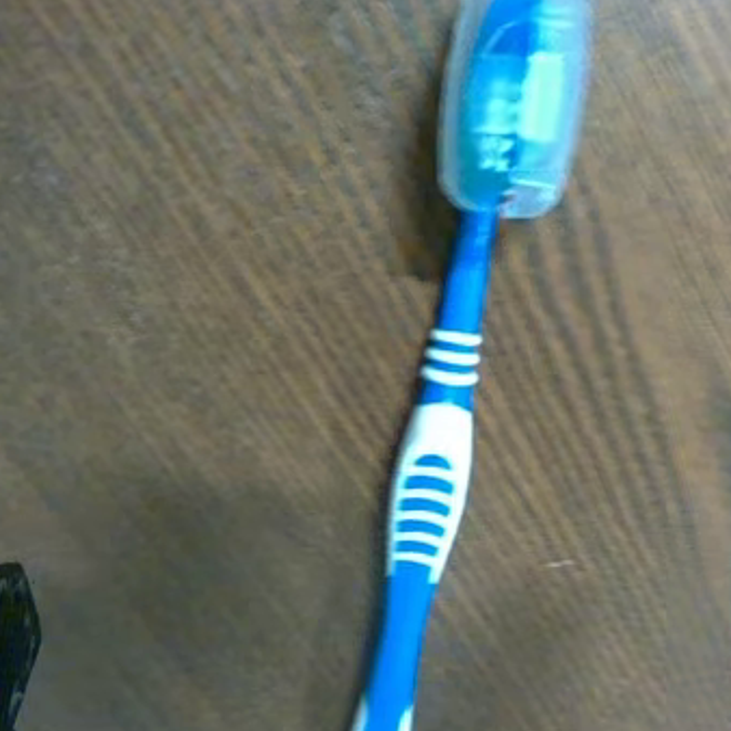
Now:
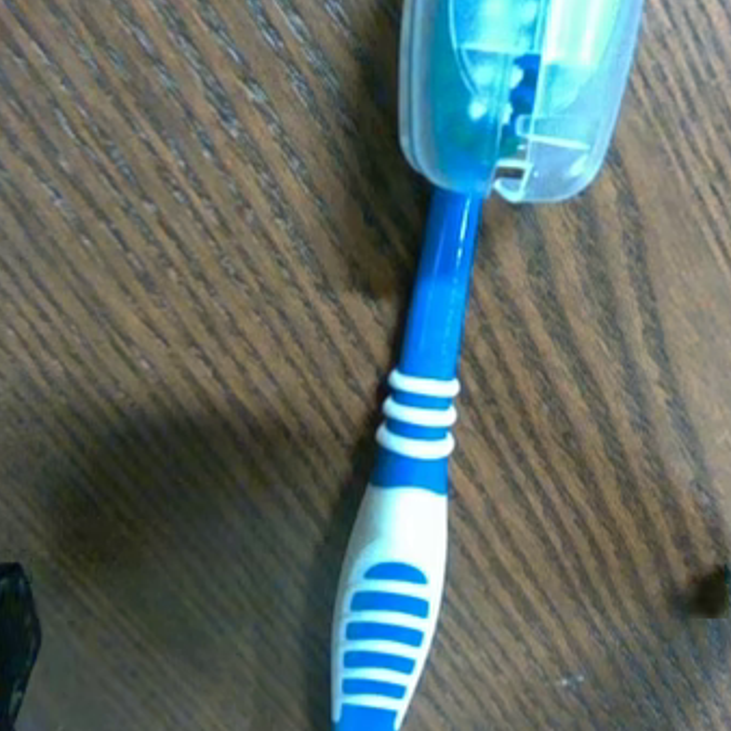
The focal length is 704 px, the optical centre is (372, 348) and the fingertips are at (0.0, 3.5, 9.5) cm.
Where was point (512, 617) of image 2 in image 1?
[517, 513]
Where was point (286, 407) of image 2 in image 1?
[362, 354]
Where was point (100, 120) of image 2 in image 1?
[251, 165]
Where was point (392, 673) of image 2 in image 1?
[429, 536]
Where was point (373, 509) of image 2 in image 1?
[419, 419]
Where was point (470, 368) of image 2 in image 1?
[488, 329]
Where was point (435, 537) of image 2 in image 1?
[464, 438]
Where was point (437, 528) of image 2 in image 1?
[465, 433]
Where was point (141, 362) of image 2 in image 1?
[269, 323]
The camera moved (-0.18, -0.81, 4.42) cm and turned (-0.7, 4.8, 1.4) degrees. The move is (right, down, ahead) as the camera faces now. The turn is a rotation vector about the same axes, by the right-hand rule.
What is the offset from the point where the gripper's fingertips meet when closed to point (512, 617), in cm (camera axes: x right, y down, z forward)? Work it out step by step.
In image 1: (517, 513)
Lens distortion: small
Without the rotation = (517, 513) rotated by (0.7, -4.8, -1.4) degrees = (460, 499)
Shift in y = 499 − 617 = -118 px
Pixels from centre = 499 − 348 = 151 px
Depth = (focal length × move down − pixels from centre × move ahead) / shift = (704 × (-0.81) − 151 × 4.42) / (-118) = (-570.24 − 667.42) / (-118) = -1237.66 / (-118) = 10.5 cm
Right of the camera = (x − centre x) × depth / focal length = (512 − 372) × 10.5 / 704 = 2.1 cm
Down from the camera = (y − centre y) × depth / focal length = (617 − 348) × 10.5 / 704 = 4.0 cm
From the fingertips = (right, down, depth) − fingertips = (2.1, 4.0, 10.5) − (0.0, 3.5, 9.5) = (2.1, 0.5, 1.0) cm
If I closed now, would that point be between the fingertips? maybe
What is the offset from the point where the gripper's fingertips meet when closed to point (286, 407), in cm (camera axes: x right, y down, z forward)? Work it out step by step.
In image 1: (362, 354)
Lens distortion: small
Without the rotation = (362, 354) rotated by (0.7, -4.8, -1.4) degrees = (303, 346)
Shift in y = 346 − 407 = -61 px
Pixels from centre = 346 − 348 = -2 px
Depth = (focal length × move down − pixels from centre × move ahead) / shift = (704 × (-0.81) − (-2) × 4.42) / (-61) = (-570.24 − (-8.84)) / (-61) = -561.4 / (-61) = 9.2 cm
Right of the camera = (x − centre x) × depth / focal length = (286 − 372) × 9.2 / 704 = -1.1 cm
Down from the camera = (y − centre y) × depth / focal length = (407 − 348) × 9.2 / 704 = 0.8 cm
From the fingertips = (right, down, depth) − fingertips = (-1.1, 0.8, 9.2) − (0.0, 3.5, 9.5) = (-1.1, -2.7, -0.3) cm
If I closed now, would that point be between the fingertips? no
